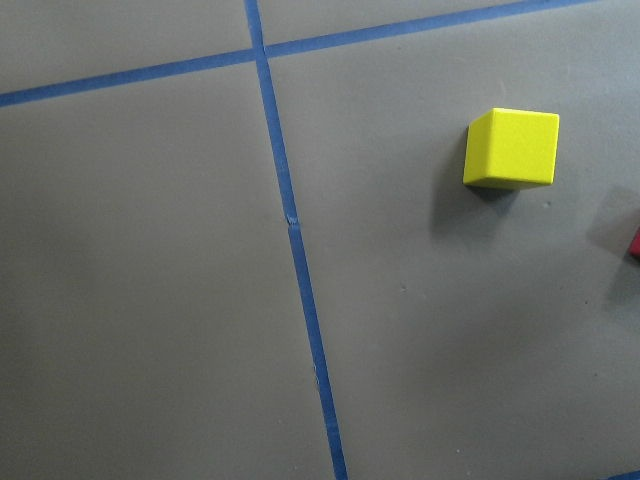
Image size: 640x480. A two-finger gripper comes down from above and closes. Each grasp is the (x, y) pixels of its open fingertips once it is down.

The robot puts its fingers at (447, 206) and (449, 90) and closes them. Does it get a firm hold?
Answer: No

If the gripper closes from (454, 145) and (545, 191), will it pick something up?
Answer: Yes

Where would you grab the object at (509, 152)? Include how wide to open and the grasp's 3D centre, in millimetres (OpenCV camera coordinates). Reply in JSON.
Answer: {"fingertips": [[497, 206], [515, 100]], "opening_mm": 81, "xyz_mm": [141, -67, 353]}

